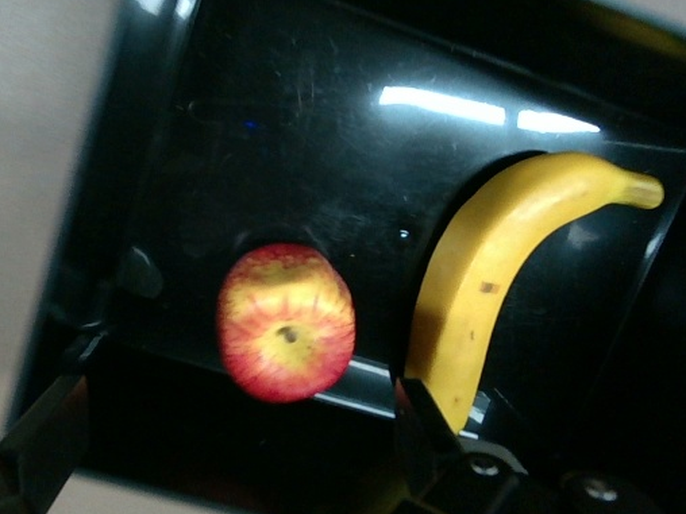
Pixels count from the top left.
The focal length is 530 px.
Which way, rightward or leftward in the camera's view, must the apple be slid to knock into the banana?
rightward
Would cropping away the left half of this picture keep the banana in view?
yes
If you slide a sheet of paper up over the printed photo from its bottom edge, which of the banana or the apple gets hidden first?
the apple
